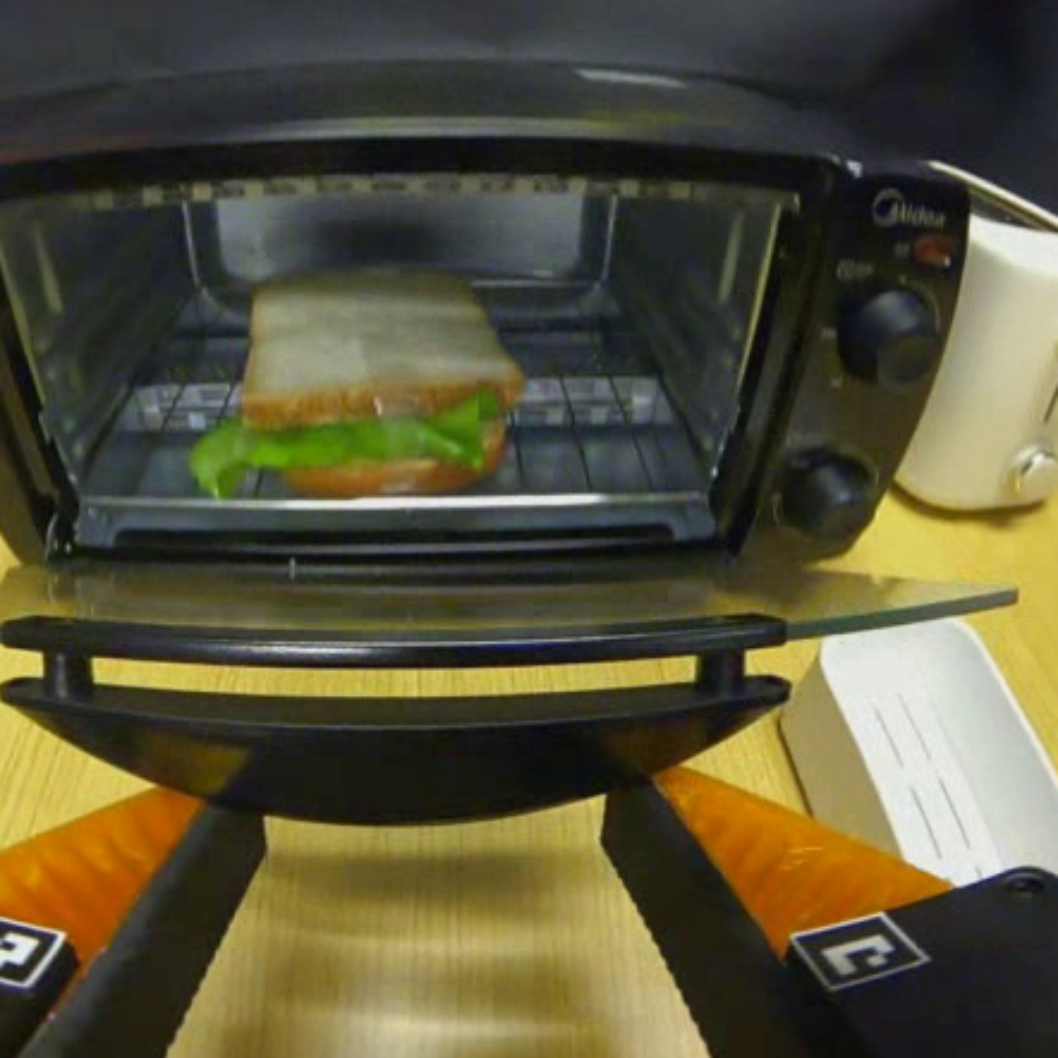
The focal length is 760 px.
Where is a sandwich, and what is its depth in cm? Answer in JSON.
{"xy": [377, 398], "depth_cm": 25.5}
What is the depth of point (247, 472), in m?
0.27
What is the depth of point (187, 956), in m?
0.09
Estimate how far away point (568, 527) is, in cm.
27.0
